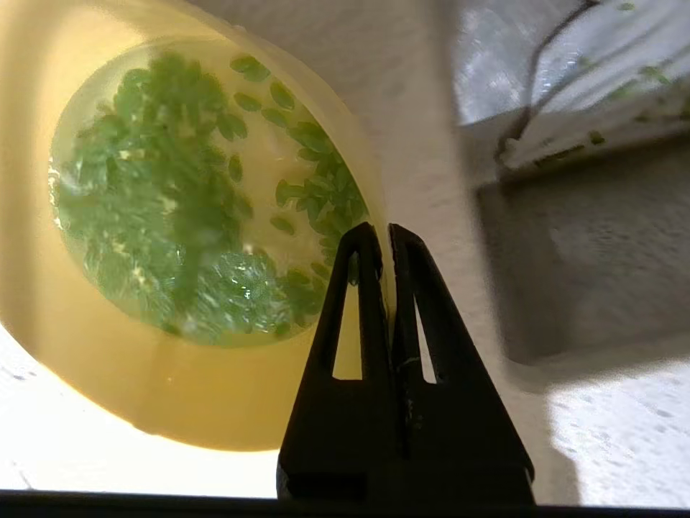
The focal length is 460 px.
Let me know the depth of the surface at column 320, row 235.
=> 15.9 cm
Out of the surface at column 259, row 96 and the surface at column 212, row 321, which is closer in?
=> the surface at column 259, row 96
Straight-line distance, the surface at column 12, row 362 to the surface at column 10, row 124?
=> 12.4 cm
Is the surface at column 12, row 362 nearer than 50 cm to the camera or not? Answer yes or no.
=> yes
